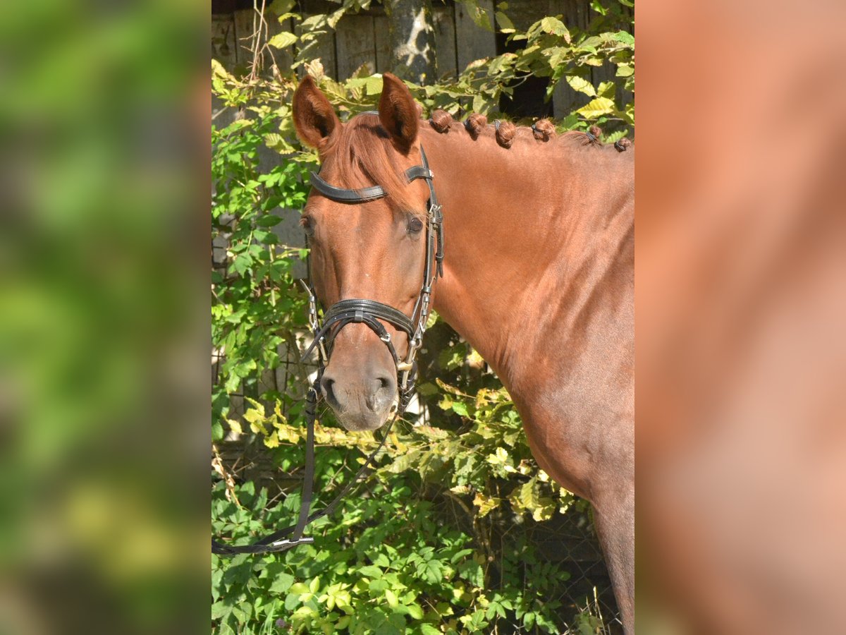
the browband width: 0.03 metres
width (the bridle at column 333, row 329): 0.21 metres
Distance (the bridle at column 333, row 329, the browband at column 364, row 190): 0.26 metres
